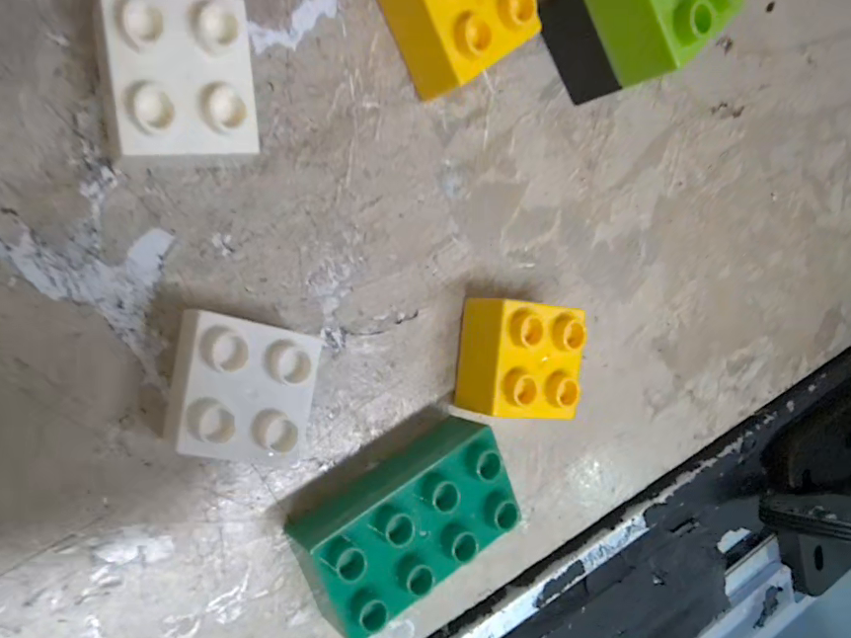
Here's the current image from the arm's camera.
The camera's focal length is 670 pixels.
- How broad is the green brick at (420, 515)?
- 3.6 centimetres, roughly.
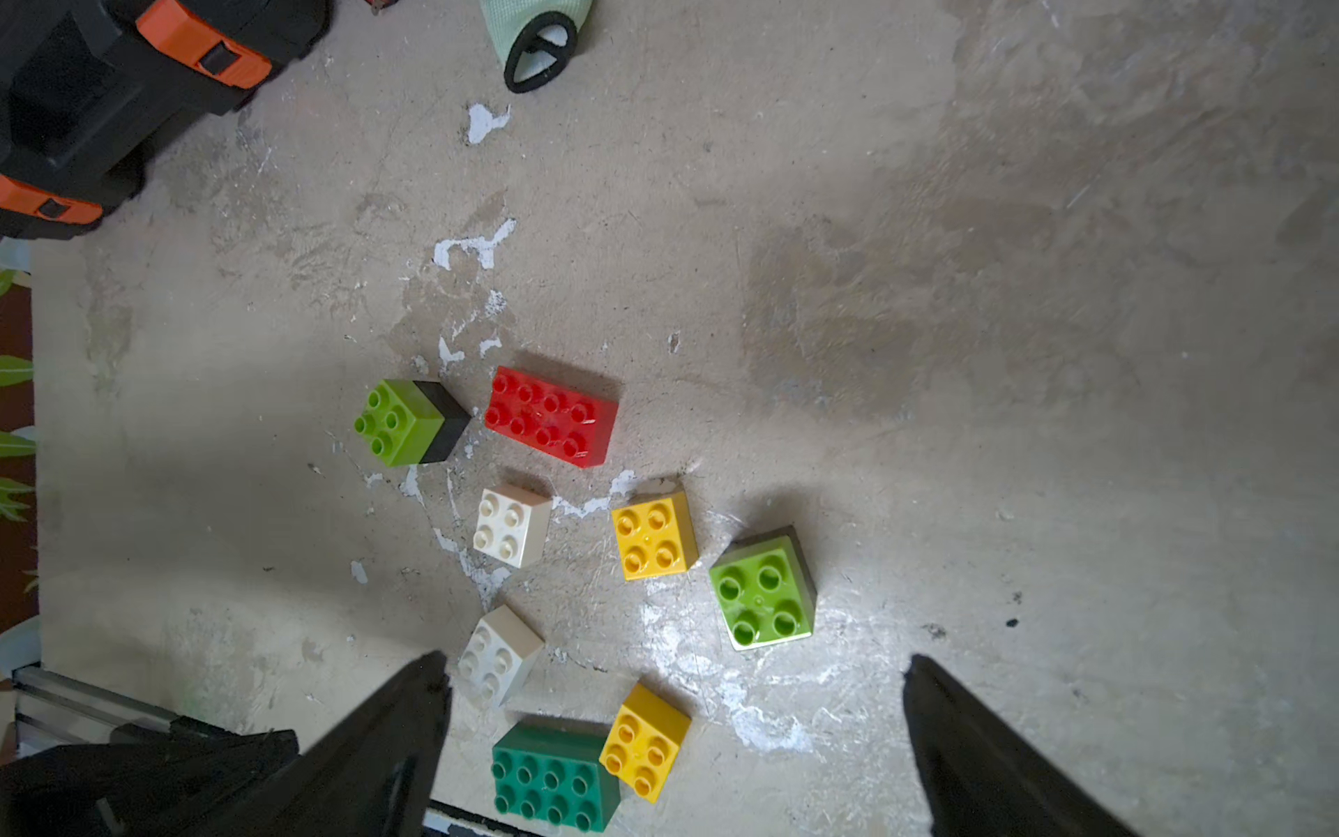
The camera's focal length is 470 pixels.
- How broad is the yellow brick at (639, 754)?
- 3.2 centimetres, roughly.
